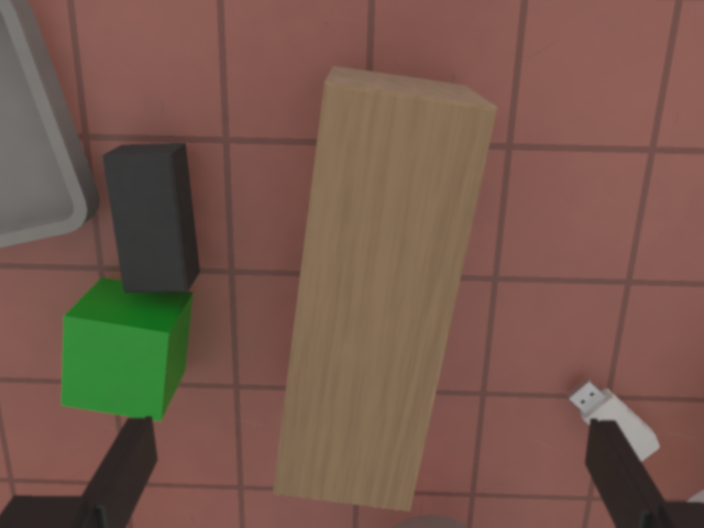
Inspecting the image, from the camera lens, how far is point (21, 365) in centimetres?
30.8

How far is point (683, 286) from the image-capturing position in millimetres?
291

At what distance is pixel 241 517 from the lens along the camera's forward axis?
0.337 metres

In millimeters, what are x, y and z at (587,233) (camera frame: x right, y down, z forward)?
(99, -13, 283)

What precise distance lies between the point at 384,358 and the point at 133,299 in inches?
4.48

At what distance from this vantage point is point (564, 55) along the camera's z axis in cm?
25.8

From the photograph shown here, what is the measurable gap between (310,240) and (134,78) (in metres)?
0.109

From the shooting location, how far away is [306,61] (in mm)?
260

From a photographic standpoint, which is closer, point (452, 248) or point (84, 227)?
point (452, 248)

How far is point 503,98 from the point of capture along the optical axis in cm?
26.4

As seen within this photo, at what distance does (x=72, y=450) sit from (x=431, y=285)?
210mm

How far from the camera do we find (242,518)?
1.106 ft

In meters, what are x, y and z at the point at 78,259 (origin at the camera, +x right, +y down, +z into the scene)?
(-0.118, -0.002, 0.289)

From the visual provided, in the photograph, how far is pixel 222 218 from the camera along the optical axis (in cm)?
28.2

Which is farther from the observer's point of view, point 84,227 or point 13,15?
point 84,227

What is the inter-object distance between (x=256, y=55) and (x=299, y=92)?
0.85 inches
